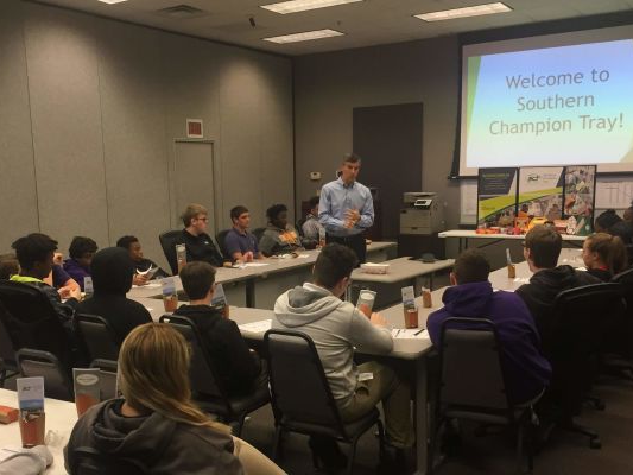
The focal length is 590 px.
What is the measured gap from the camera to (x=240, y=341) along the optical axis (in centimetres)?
276

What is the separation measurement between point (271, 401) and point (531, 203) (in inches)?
223

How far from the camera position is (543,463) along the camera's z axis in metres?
3.02

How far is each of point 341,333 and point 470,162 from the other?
6523 mm

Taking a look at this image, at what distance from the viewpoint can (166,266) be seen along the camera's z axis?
8.20 meters

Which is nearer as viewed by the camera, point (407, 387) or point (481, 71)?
point (407, 387)

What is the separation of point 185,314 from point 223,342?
0.73 ft

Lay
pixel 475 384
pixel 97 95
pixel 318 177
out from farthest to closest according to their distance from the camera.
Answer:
pixel 318 177 → pixel 97 95 → pixel 475 384

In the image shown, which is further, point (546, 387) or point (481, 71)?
point (481, 71)

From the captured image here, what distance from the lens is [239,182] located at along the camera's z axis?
9160 millimetres

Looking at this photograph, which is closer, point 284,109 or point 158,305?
point 158,305

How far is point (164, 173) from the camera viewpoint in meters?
8.09

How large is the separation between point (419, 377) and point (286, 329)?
2.33 feet

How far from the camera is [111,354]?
291 centimetres

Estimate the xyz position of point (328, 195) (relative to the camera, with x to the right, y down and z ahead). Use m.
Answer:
(0.12, -0.41, 5.70)

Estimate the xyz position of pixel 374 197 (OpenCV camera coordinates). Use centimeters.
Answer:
(91, -62, 923)

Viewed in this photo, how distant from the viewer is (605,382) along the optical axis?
4.21m

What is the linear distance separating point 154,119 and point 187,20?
1.34 metres

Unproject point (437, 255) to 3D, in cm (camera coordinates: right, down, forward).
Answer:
(172, 26, 838)

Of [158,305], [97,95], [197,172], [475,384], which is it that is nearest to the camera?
[475,384]

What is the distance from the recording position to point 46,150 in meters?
6.73

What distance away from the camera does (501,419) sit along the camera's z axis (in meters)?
2.68

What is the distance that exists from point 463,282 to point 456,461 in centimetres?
101
